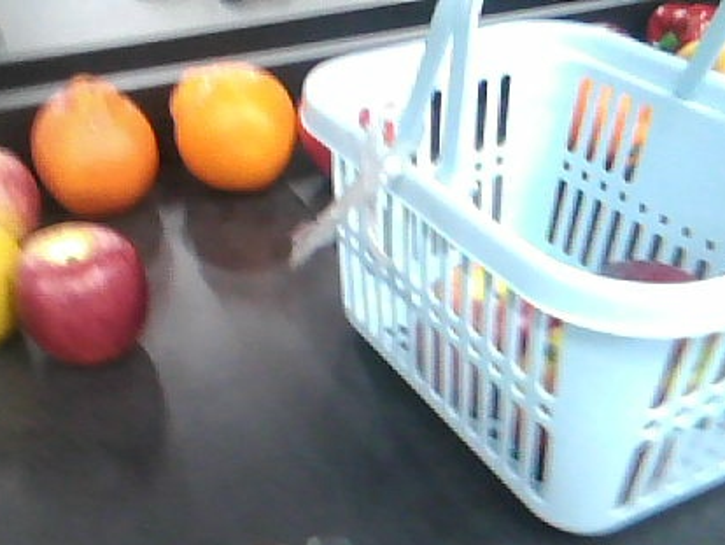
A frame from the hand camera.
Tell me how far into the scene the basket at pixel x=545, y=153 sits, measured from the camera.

0.550 m

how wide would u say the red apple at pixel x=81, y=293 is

0.074 m

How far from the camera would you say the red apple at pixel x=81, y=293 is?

0.490 m

